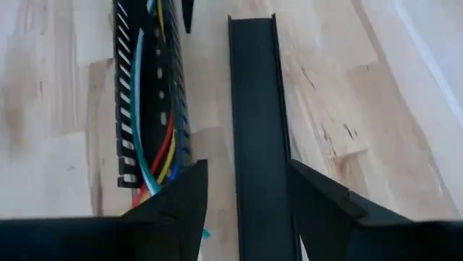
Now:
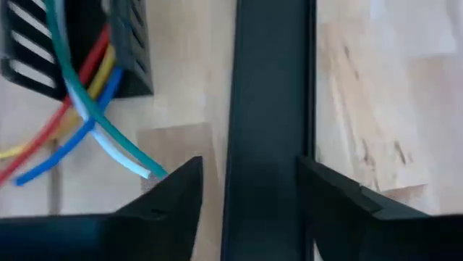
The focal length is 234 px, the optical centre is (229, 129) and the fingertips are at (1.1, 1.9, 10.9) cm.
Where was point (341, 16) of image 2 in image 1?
[296, 49]
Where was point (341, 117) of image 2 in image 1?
[306, 113]
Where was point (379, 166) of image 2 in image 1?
[335, 140]
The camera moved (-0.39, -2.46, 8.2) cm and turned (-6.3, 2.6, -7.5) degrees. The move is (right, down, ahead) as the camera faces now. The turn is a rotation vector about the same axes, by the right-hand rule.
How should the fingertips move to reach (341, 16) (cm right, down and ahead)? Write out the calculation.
Same point in image 1: (296, 49)
Lens distortion: small
Corrected for the turn = (296, 49) rotated by (6.3, -2.6, 7.5) degrees = (299, 30)
Disparity in x = 299 − 341 = -42 px
Pixels from centre = 299 − 229 = 70 px
Depth = (focal length × move right − pixels from centre × move ahead) / disparity = (234 × (-0.39) − 70 × 8.2) / (-42) = (-91.26 − 574) / (-42) = -665.26 / (-42) = 15.8 cm
Right of the camera ≈ 7.6 cm
Down from the camera ≈ -7.8 cm
Offset = (right, down, depth) − fingertips = (7.6, -7.8, 15.8) − (1.1, 1.9, 10.9) = (6.5, -9.7, 4.9) cm
Between the fingers? no
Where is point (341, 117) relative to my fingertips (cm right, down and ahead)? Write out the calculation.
Same point in image 1: (306, 113)
Lens distortion: small
Corrected for the turn = (306, 113) rotated by (6.3, -2.6, 7.5) degrees = (298, 97)
Disparity in x = 298 − 341 = -43 px
Pixels from centre = 298 − 229 = 69 px
Depth = (focal length × move right − pixels from centre × move ahead) / disparity = (234 × (-0.39) − 69 × 8.2) / (-43) = (-91.26 − 565.8) / (-43) = -657.06 / (-43) = 15.3 cm
Right of the camera = (x − centre x) × depth / focal length = (341 − 229) × 15.3 / 234 = 7.3 cm
Down from the camera = (y − centre y) × depth / focal length = (117 − 129) × 15.3 / 234 = -0.8 cm
Offset = (right, down, depth) − fingertips = (7.3, -0.8, 15.3) − (1.1, 1.9, 10.9) = (6.2, -2.7, 4.4) cm
Between the fingers? no
